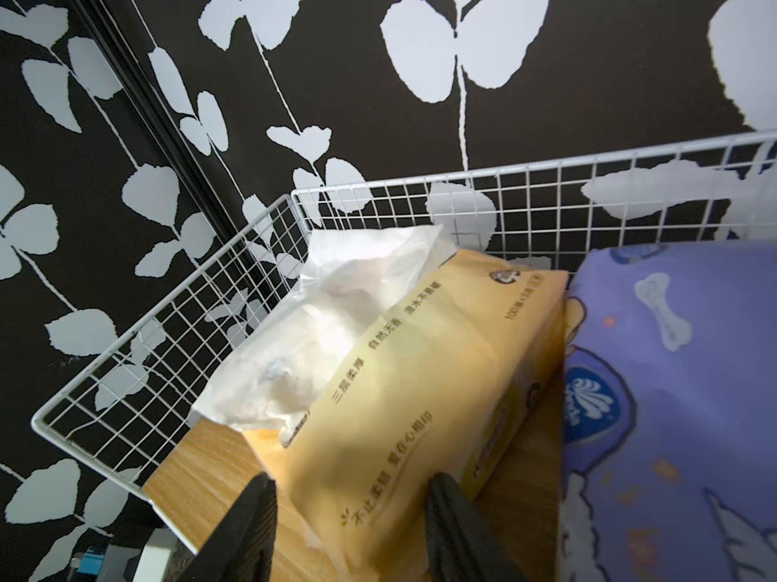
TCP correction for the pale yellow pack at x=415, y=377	21 mm to the right, then 21 mm up.
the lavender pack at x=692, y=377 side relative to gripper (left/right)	Right.
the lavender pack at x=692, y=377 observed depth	85 mm.
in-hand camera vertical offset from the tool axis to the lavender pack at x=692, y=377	33 mm up.
